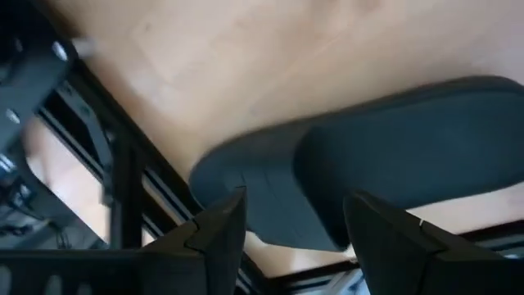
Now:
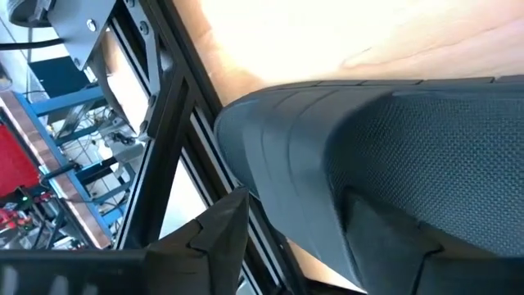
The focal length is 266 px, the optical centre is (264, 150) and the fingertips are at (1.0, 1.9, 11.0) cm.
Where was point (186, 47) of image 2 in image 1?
[127, 121]
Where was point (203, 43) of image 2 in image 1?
[139, 115]
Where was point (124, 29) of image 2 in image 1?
[57, 115]
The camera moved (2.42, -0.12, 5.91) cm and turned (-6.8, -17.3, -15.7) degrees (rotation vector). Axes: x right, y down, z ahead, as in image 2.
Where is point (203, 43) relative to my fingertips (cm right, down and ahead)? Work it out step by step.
In image 1: (139, 115)
Lens distortion: small
Without the rotation = (139, 115) rotated by (6.8, 17.3, 15.7) degrees = (241, 66)
Parallax in x = 241 - 203 = 38 px
Pixels from centre = 241 - 264 = -23 px
Depth = (focal length * move right - pixels from centre * move ahead) / parallax = (266 * 2.42 - (-23) * 5.91) / 38 = (643.72 - (-135.93)) / 38 = 779.65 / 38 = 20.5 cm
Right of the camera = (x - centre x) * depth / focal length = (203 - 264) * 20.5 / 266 = -4.7 cm
Down from the camera = (y - centre y) * depth / focal length = (43 - 150) * 20.5 / 266 = -8.2 cm
Offset = (right, down, depth) - fingertips = (-4.7, -8.2, 20.5) - (1.0, 1.9, 11.0) = (-5.7, -10.1, 9.5) cm
Would closing now pinch that exact spot? no
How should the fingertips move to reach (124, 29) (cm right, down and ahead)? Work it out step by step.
In image 1: (57, 115)
Lens distortion: small
Without the rotation = (57, 115) rotated by (6.8, 17.3, 15.7) degrees = (177, 52)
Parallax in x = 177 - 124 = 53 px
Pixels from centre = 177 - 264 = -87 px
Depth = (focal length * move right - pixels from centre * move ahead) / parallax = (266 * 2.42 - (-87) * 5.91) / 53 = (643.72 - (-514.17)) / 53 = 1157.89 / 53 = 21.8 cm
Right of the camera ~ -11.5 cm
Down from the camera ~ -10.1 cm
Offset = (right, down, depth) - fingertips = (-11.5, -10.1, 21.8) - (1.0, 1.9, 11.0) = (-12.5, -12.0, 10.8) cm
Would closing now pinch that exact spot? no
